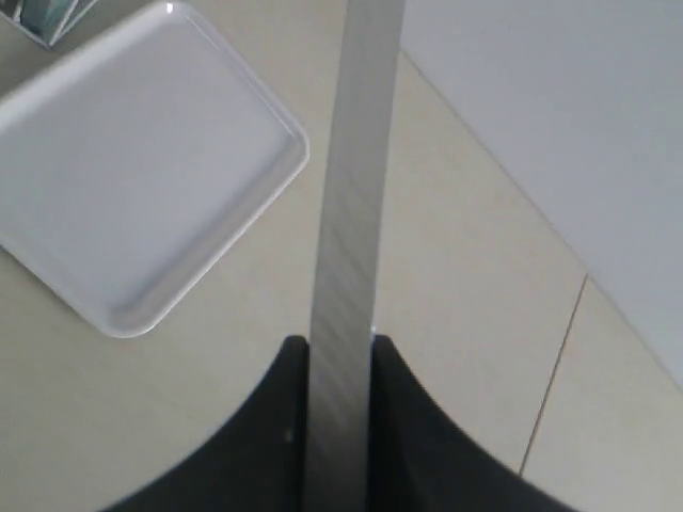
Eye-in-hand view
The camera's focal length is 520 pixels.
* **the spot at pixel (622, 62) depth value (mm):** 498
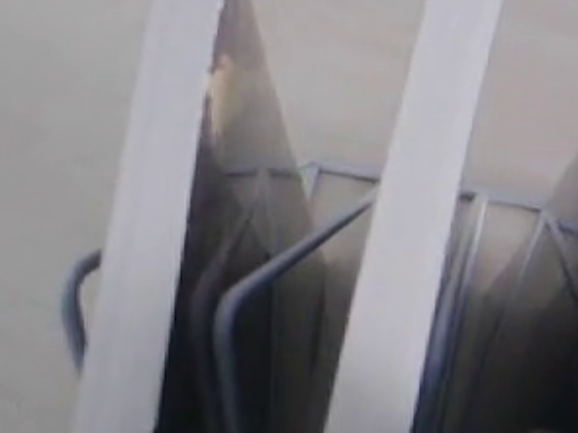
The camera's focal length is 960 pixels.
* **the spot at pixel (147, 336) depth value (mm):** 135
